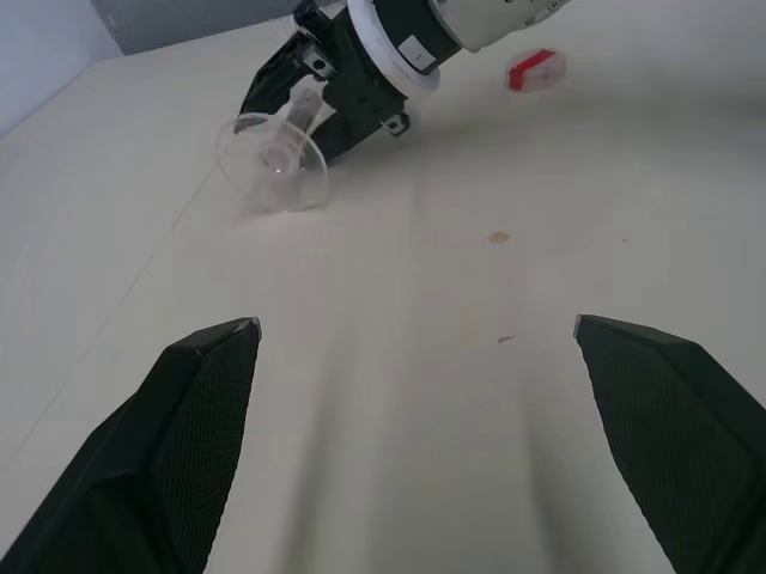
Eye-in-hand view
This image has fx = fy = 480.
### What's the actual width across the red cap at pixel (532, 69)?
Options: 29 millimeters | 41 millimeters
41 millimeters

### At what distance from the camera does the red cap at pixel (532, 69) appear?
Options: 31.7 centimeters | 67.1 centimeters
31.7 centimeters

